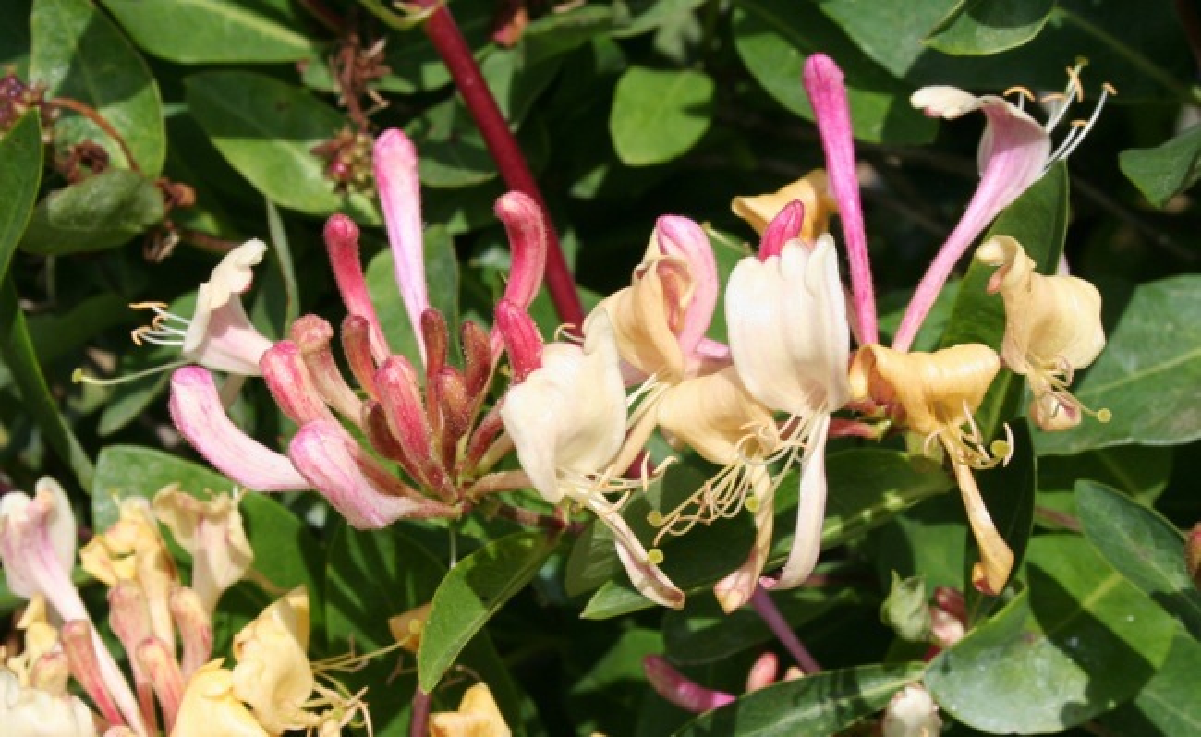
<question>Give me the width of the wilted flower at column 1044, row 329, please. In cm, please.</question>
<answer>Looks like 1.3cm.</answer>
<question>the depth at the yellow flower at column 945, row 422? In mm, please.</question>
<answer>It's 343mm away.</answer>
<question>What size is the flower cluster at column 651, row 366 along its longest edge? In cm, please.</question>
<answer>Estimated 11.7cm.</answer>
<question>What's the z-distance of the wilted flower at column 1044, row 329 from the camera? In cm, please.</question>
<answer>Roughly 34.4cm from the viewpoint.</answer>
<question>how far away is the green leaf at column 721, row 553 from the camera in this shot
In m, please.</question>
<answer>It's about 0.366m away.</answer>
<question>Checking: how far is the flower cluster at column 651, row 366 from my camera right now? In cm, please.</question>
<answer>Roughly 35.2cm from the viewpoint.</answer>
